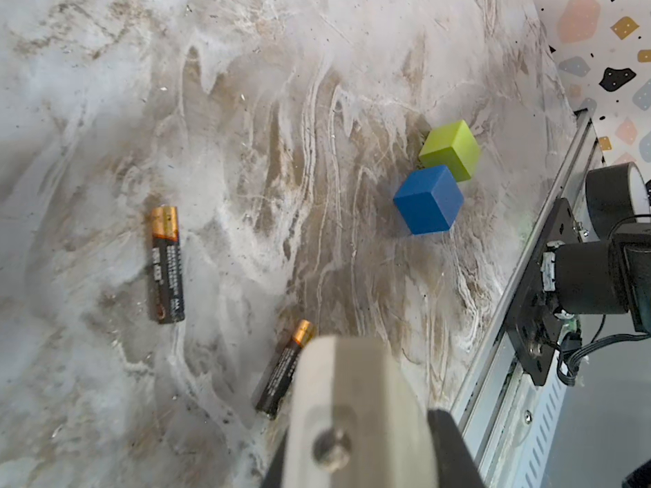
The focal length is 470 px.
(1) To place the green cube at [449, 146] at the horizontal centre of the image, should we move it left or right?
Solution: Left
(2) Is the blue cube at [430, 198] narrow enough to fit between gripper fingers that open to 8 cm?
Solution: Yes
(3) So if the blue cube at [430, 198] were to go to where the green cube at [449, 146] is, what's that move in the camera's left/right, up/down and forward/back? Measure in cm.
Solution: Right: 1.7 cm, up: 3.2 cm, forward: 3.0 cm
